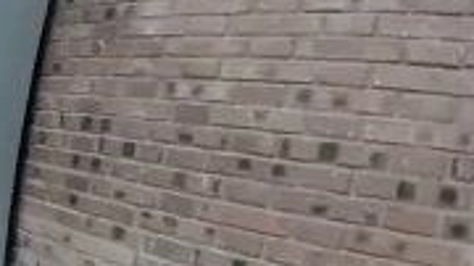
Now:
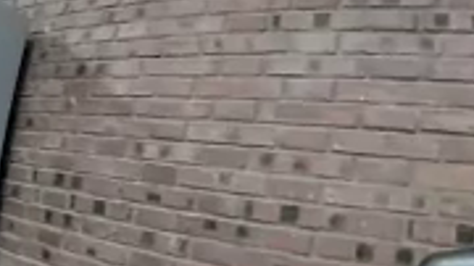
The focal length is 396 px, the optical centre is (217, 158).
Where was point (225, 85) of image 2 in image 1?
[260, 22]
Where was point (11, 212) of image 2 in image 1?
[37, 158]
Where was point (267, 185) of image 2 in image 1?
[304, 122]
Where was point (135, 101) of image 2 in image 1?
[166, 41]
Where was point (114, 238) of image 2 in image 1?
[144, 180]
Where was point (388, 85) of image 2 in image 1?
[431, 20]
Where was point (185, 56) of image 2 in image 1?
out of view
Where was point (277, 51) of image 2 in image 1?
out of view
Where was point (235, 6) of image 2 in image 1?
out of view
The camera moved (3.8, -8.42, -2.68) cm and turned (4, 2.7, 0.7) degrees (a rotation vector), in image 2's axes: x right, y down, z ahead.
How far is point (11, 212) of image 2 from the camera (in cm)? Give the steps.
Match in image 1: (37, 158)
Lens distortion: too large to triangulate
Depth ~ 124.4 cm
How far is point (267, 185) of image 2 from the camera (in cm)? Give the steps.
Match in image 1: (304, 122)
Lens distortion: small
Corrected for the turn = (304, 122) rotated by (-4, -2.7, -0.7) degrees = (284, 149)
Parallax in y = 149 - 185 = -36 px
Pixels from centre = 149 - 158 = -9 px
Depth = (focal length * move down - pixels from centre * move ahead) / parallax = (396 * (-8.42) - (-9) * (-2.68)) / (-36) = (-3334.32 - 24.12) / (-36) = -3358.44 / (-36) = 93.3 cm
